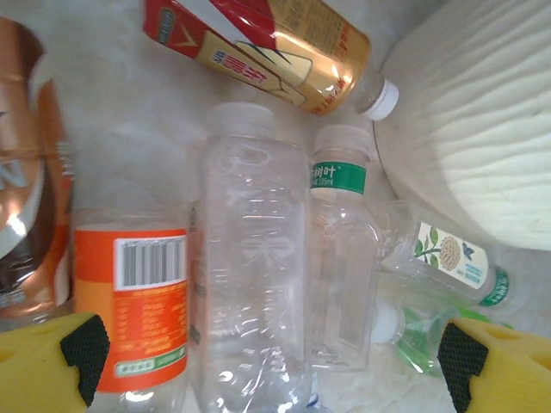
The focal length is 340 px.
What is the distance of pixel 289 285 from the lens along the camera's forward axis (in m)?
0.171

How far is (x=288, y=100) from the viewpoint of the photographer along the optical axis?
0.243 metres

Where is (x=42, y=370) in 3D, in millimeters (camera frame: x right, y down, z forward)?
(-48, 34, 71)

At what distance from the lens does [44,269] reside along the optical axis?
164 millimetres

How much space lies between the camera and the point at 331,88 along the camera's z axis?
8.77 inches

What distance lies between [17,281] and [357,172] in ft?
0.663

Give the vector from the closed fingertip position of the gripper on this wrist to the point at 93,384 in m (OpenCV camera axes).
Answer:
(-0.048, 0.013, -0.004)

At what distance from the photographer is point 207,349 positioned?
0.164m

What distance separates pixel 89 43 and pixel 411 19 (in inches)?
11.42

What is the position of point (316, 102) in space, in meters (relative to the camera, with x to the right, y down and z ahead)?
(0.032, -0.074, 0.234)

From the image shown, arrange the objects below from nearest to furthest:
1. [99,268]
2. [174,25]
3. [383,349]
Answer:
[99,268] < [174,25] < [383,349]

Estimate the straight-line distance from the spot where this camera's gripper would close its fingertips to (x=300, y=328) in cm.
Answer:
8.4

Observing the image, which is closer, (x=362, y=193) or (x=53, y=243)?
(x=53, y=243)

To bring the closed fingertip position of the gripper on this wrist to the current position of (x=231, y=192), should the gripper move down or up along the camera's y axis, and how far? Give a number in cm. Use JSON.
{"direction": "up", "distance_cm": 4.2}

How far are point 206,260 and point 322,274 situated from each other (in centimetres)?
10.2

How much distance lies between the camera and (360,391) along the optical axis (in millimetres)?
274

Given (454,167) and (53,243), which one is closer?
(53,243)

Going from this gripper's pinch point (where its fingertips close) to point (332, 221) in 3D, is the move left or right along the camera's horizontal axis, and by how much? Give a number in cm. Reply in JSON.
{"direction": "right", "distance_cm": 4.1}

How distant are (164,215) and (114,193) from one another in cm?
3.4

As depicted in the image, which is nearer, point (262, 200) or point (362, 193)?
point (262, 200)

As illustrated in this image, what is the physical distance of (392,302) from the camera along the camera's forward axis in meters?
0.249

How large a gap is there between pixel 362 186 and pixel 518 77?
0.106 meters

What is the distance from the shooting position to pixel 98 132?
212mm

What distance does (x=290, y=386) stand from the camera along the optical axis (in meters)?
0.167

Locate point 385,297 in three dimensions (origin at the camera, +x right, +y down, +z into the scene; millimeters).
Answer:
(85, 65, 248)

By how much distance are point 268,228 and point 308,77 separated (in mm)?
109

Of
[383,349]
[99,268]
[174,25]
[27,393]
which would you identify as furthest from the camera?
[383,349]
